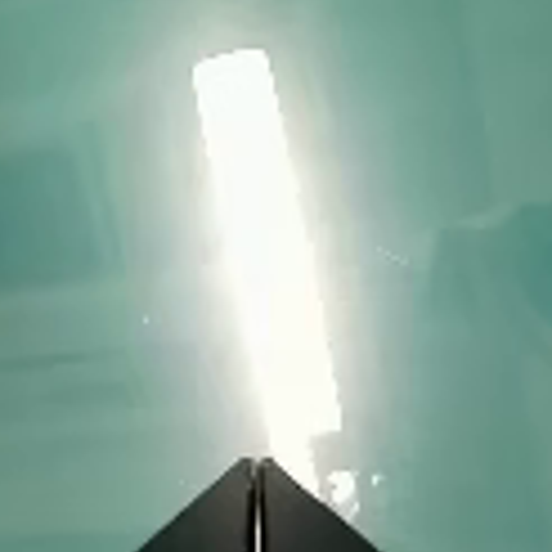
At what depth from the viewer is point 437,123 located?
25.4 centimetres

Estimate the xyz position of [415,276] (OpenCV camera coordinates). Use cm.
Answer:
(3.5, 0.0, 26.3)

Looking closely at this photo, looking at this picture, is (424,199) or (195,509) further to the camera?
(424,199)

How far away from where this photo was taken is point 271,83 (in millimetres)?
264

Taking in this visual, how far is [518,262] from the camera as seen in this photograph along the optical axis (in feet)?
0.836

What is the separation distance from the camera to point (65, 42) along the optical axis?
0.278 m

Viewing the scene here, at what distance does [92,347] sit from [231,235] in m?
0.055

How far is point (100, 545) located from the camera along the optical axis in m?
0.308

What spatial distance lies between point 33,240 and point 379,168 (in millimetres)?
102

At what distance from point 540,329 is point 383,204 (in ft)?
0.161

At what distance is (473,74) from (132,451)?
14.1 centimetres

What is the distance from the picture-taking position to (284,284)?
0.898 feet

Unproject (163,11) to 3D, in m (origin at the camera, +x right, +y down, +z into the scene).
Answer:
(-0.029, -0.069, 0.268)

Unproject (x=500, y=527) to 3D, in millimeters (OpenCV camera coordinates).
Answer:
(58, 65, 270)

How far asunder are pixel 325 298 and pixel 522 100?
0.069 m

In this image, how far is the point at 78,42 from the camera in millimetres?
277

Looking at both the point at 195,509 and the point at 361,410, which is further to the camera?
the point at 361,410

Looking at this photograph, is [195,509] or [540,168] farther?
[540,168]

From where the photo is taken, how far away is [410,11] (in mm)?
251

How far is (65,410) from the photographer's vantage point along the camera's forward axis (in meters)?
0.302
